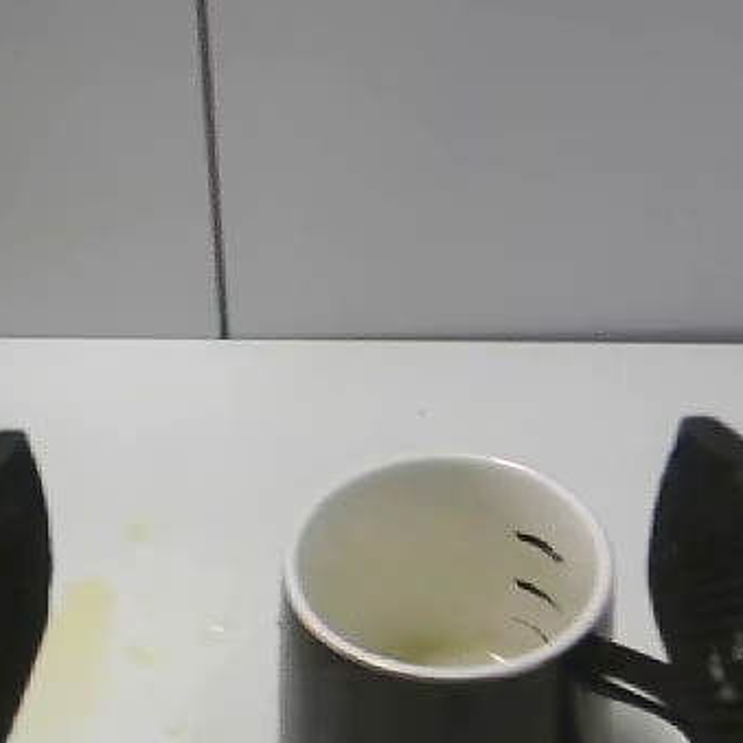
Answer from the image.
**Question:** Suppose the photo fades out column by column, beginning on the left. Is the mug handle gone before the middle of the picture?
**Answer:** No

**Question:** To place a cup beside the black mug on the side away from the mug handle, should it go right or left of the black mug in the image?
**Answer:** Left

